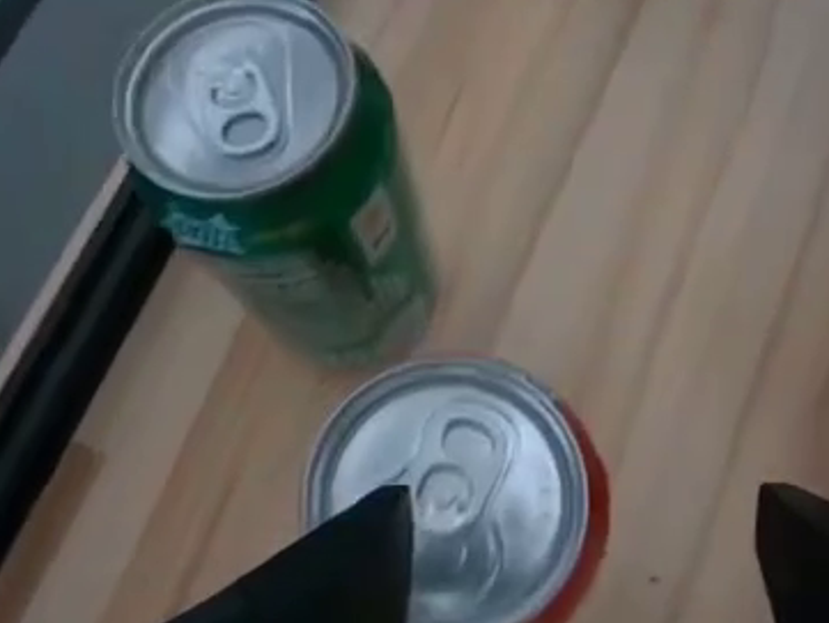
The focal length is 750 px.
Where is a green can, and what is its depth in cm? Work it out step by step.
Position in the image: (279, 164)
Opposite edges: (206, 260), (385, 81)
Size in pixels = sqrt((385 - 206)**2 + (260 - 81)**2) = 253 px
True size ~ 5.8 cm
Distance = focal length * true size / size in pixels = 750 * 5.8 / 253 = 17.2 cm
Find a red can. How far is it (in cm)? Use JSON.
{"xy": [460, 504], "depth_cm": 13.7}
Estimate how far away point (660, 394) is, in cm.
26.6
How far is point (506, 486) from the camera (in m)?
0.138
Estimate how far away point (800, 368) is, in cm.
26.6
